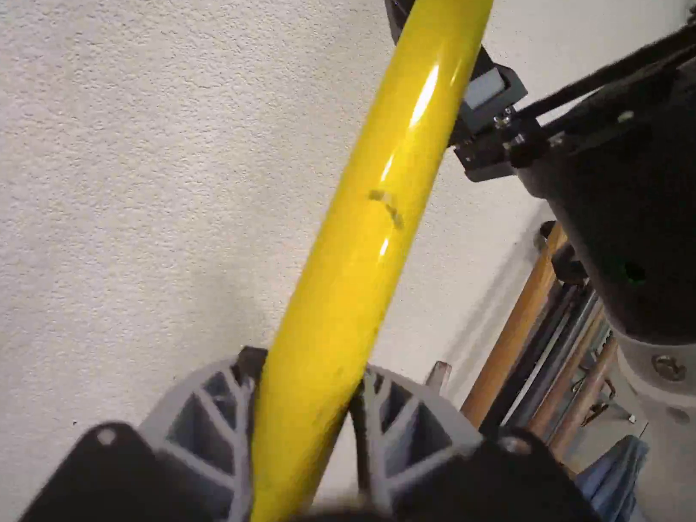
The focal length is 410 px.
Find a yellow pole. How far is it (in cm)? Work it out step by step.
Position in the image: (340, 300)
Endpoints: (347, 164), (427, 196)
Size in the image = sqrt((427 - 347)**2 + (196 - 164)**2) = 86 px
True size ~ 2.4 cm
Depth = focal length * true size / size in the image = 410 * 2.4 / 86 = 11.4 cm
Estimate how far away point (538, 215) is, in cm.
64.4
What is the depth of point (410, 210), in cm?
11.3
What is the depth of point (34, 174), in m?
0.240
